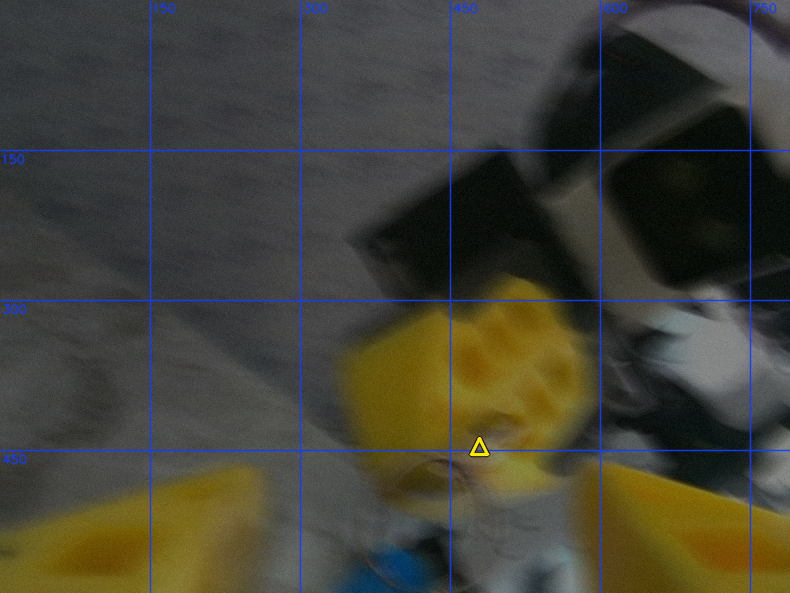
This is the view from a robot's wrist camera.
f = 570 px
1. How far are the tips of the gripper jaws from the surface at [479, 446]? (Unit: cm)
roughly 2.7 centimeters
